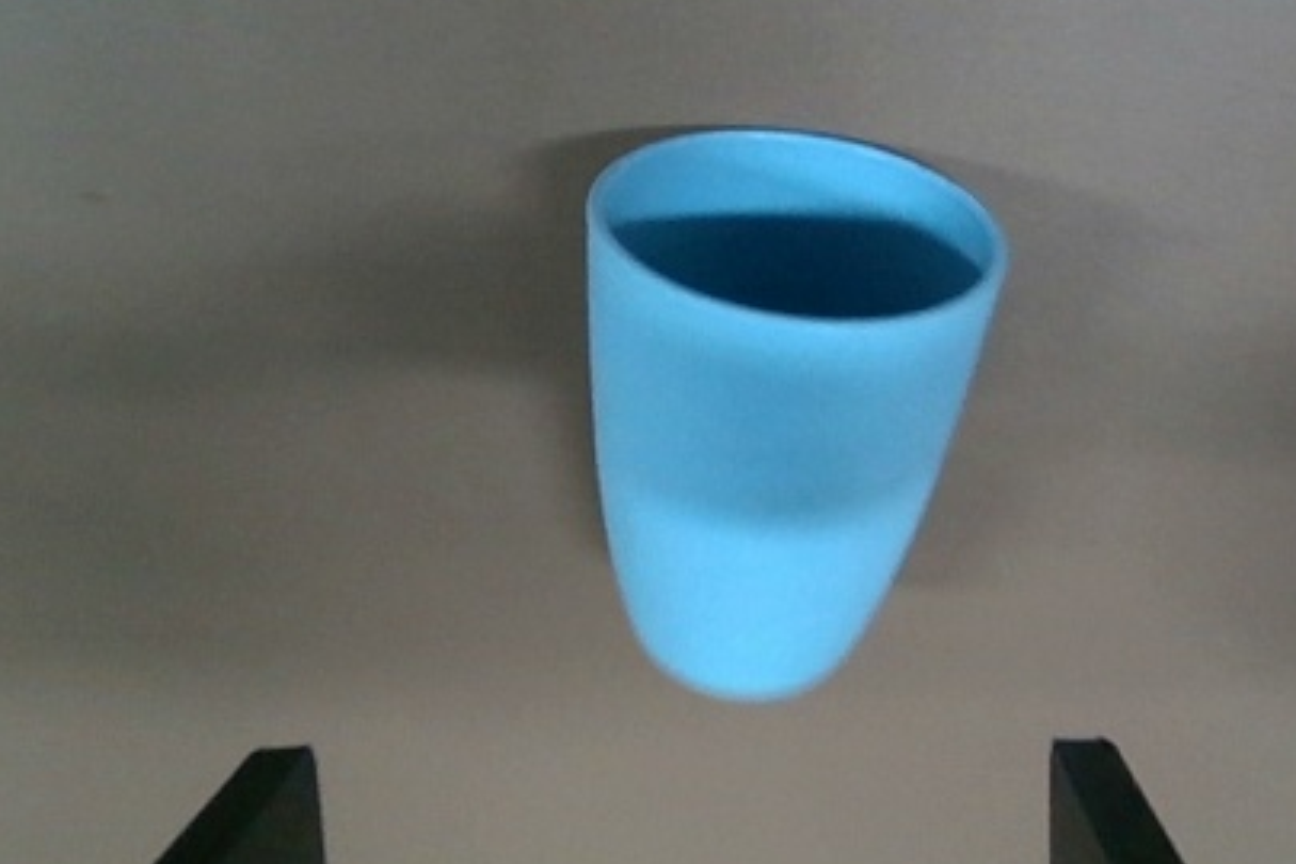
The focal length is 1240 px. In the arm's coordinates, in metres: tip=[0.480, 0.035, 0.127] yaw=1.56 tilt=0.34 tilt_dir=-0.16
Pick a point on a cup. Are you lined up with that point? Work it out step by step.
Cup: pixel (795, 286)
Spot straight below the gripper: (724, 481)
Error right in the picture ≈ 0.012 m
Error up in the picture ≈ 0.014 m
Picture right, in the arm's axes = (cos(yaw), sin(yaw)) = (cos(1.56), sin(1.56)) = (0.011, 1.000)
Picture up, in the arm's axes = (-sin(yaw), cos(yaw)) = (-1.000, 0.011)
Move = error right × picture right + error up × picture up = 0.012 × (0.011, 1.000) + 0.014 × (-1.000, 0.011) = (-0.014, 0.012) m
New position = tip + move = (0.480, 0.035) + (-0.014, 0.012) = (0.466, 0.047) m
Length of the move = √((-0.014)² + 0.012²) = 0.018 m
Lined up (within 0.02 m)? 0.018 < 0.02, so yes
